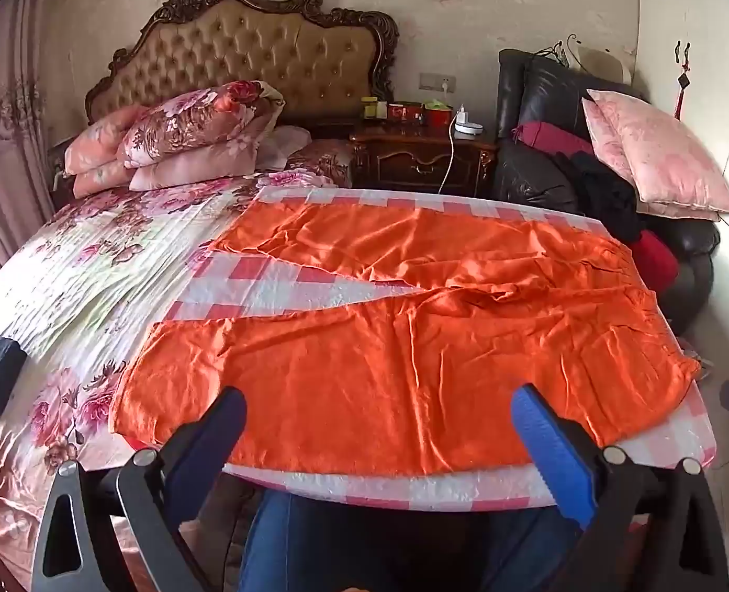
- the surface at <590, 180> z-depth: 76.1 cm
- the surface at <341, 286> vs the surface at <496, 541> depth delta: 16.6 cm
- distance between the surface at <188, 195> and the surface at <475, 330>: 113.9 cm
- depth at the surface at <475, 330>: 37.3 cm
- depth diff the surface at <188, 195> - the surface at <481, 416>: 76.0 cm
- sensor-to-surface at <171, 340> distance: 37.6 cm
